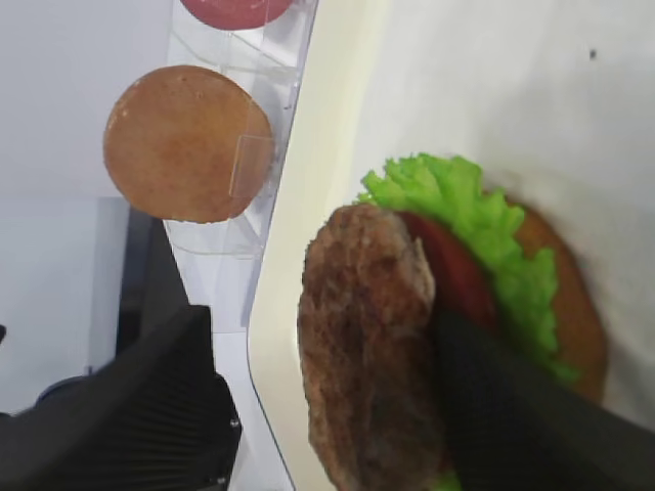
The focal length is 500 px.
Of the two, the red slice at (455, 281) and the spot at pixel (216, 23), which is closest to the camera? the red slice at (455, 281)
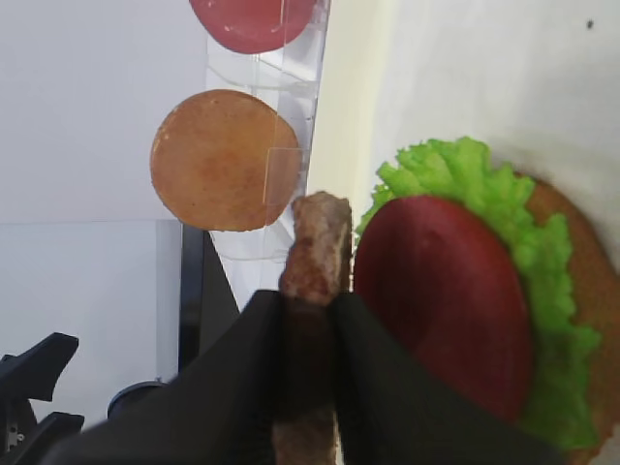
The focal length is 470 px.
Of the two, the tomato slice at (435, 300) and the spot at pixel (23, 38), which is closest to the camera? the tomato slice at (435, 300)
